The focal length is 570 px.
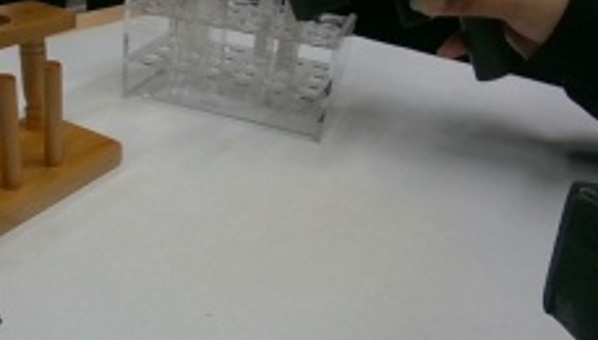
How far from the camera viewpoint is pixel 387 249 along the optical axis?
0.305 metres

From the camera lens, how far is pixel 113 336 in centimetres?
21.5

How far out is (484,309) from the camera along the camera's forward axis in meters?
0.276

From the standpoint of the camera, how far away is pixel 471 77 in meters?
0.598

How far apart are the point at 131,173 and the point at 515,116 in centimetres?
34.2

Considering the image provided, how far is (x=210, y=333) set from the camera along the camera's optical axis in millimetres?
228

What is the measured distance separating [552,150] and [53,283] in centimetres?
37.8

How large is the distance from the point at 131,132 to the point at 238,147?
0.073 m

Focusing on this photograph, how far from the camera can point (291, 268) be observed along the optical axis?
27.5 centimetres

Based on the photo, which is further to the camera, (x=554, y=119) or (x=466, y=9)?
(x=554, y=119)

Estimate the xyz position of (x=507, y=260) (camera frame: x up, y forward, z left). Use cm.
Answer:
(-4.8, 31.7, -10.8)

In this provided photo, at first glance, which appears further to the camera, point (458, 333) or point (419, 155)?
point (419, 155)

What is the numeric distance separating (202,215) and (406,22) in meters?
0.195

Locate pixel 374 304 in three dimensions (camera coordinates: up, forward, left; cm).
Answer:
(-6.1, 26.4, -3.3)

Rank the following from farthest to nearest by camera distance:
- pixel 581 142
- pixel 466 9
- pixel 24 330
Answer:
pixel 581 142 → pixel 466 9 → pixel 24 330

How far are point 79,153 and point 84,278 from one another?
9.2 cm

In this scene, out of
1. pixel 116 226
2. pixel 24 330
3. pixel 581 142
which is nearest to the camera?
pixel 24 330

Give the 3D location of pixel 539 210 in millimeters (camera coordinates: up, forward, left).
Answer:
(-25, 372, -144)

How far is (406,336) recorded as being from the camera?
0.250m

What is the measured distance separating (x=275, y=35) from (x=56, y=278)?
0.219 meters

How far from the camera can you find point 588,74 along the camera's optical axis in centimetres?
38.4

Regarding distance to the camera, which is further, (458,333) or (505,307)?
(505,307)

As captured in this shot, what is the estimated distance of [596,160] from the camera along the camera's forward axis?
18.03 inches
